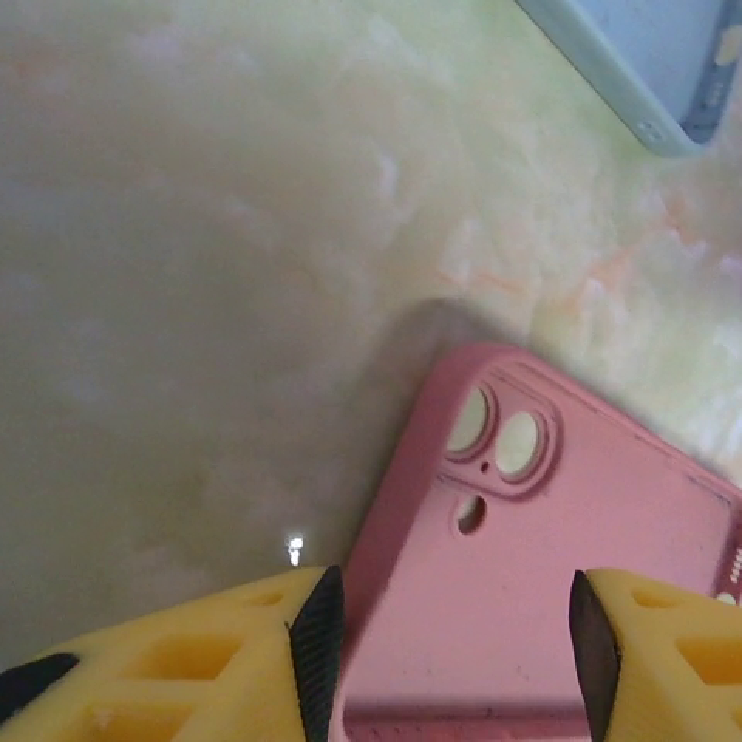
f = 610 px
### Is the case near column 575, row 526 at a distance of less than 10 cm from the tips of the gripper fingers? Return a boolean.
True

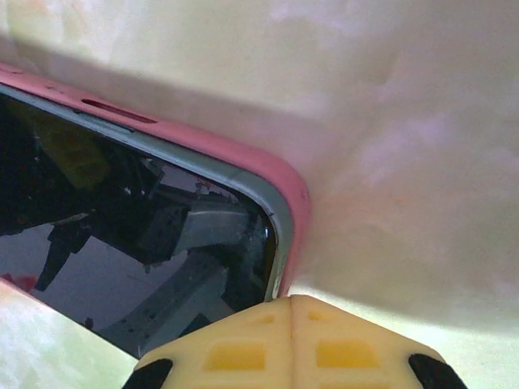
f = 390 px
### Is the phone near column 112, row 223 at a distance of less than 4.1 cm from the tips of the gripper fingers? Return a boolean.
False

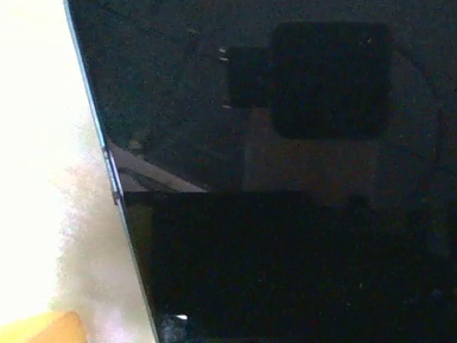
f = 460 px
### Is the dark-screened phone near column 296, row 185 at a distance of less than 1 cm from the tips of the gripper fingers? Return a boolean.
False

